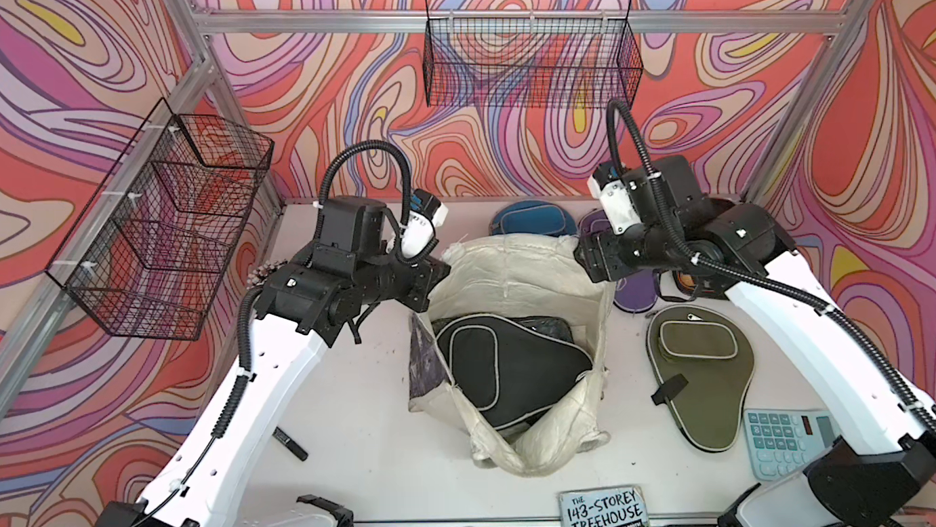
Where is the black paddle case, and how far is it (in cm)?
(507, 372), 83.4 cm
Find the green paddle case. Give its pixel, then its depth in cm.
(689, 340), 98.1 cm
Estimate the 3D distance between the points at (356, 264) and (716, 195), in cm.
102.1
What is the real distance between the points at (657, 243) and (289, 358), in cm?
39.6
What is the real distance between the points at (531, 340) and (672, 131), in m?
0.598
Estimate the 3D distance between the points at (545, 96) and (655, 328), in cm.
53.1
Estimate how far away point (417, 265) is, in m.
0.623
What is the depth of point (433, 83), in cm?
90.8
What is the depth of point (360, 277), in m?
0.560
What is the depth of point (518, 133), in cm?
112.7
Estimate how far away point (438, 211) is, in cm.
63.5
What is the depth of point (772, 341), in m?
0.472
